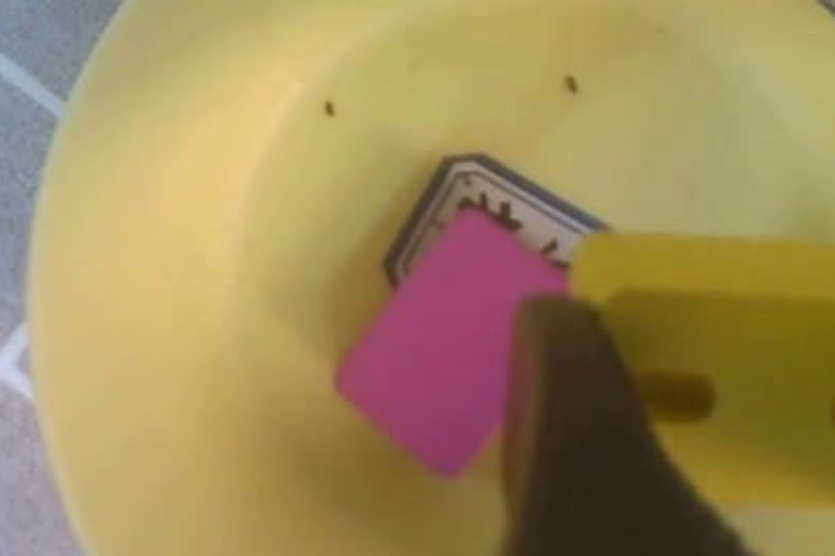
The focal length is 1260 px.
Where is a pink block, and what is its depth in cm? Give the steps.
Pixel: (427, 368)
Edge pixels: (389, 434), (530, 252)
Span in pixels = √((530 - 389)² + (434 - 252)²) = 230 px
Actual span ≈ 3.2 cm
Distance = focal length · actual span / span in pixels = 1260 · 3.2 / 230 = 17.5 cm
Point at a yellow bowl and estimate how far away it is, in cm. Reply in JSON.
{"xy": [386, 9], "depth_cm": 18.6}
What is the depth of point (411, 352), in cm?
17.7
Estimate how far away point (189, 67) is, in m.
0.167
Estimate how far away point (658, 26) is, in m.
0.183
